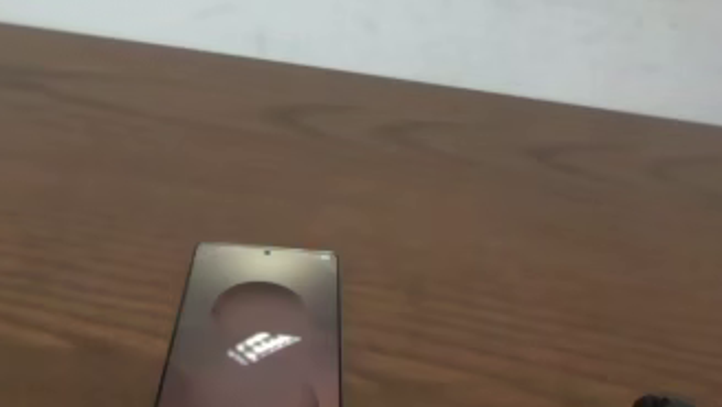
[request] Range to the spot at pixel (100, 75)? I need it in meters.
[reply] Approx. 0.531 m
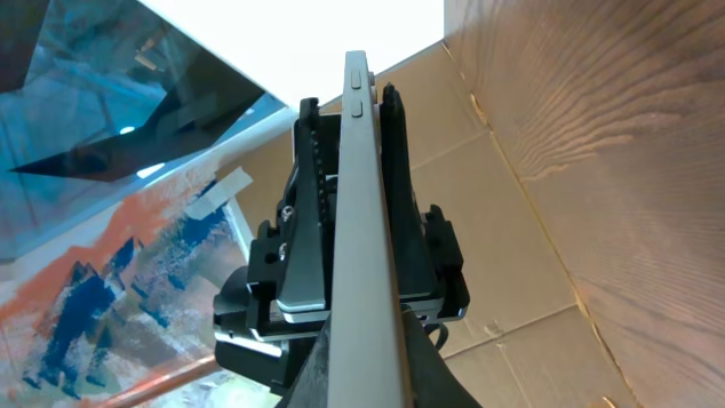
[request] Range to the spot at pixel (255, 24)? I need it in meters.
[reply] Approx. 0.544 m
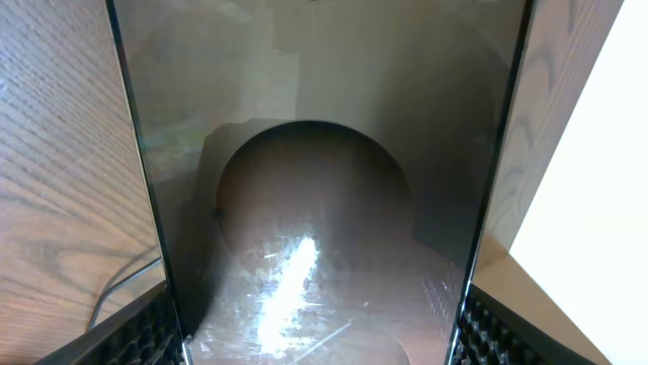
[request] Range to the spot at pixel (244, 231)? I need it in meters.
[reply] Approx. 0.079 m
